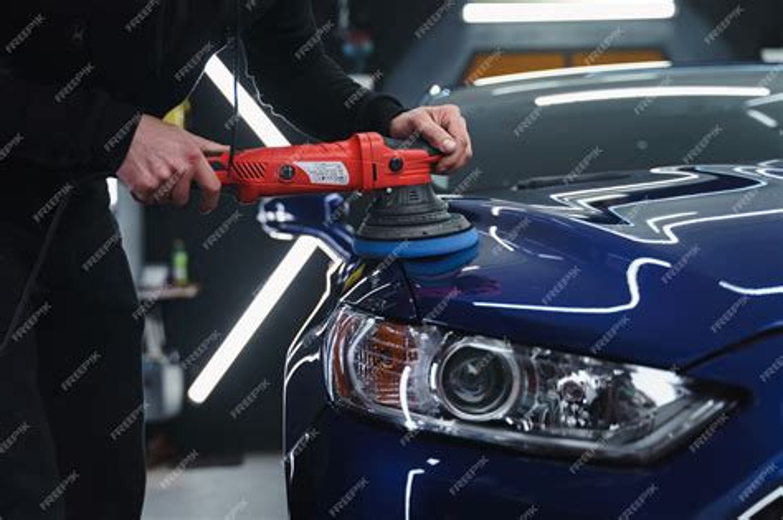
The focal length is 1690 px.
Query: What's the z-distance of the blue polishing pad near 417,245 from the camera?
A. 3.88 m
B. 2.14 m
Result: B. 2.14 m
Query: what is distance between the blue polishing pad near 417,245 and the car polisher near 360,172
A. 0.12 m
B. 0.21 m
C. 0.07 m
Result: A. 0.12 m
Query: The car polisher near 360,172 less wide than 0.07 m?
A. Yes
B. No
Result: B. No
Query: Give an estimate of the overall length of the blue polishing pad near 417,245.
A. 0.16 m
B. 0.08 m
Result: A. 0.16 m
